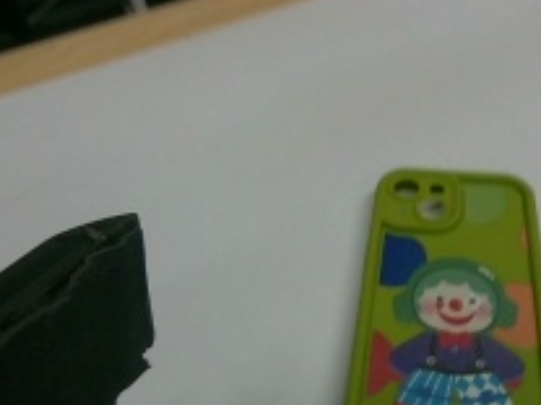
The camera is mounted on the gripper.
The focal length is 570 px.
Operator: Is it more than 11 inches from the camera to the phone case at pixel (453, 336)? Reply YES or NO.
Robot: NO.
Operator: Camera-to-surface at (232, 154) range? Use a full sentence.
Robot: Measured from the camera, the surface at (232, 154) is 12.5 inches away.
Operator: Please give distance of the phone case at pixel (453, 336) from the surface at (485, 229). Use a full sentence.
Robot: The 3D distance between the phone case at pixel (453, 336) and the surface at (485, 229) comes to 2.3 inches.
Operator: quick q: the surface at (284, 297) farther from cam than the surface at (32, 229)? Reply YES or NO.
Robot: NO.
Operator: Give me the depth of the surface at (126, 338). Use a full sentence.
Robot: Looking through the camera, the surface at (126, 338) is about 3.4 inches away.
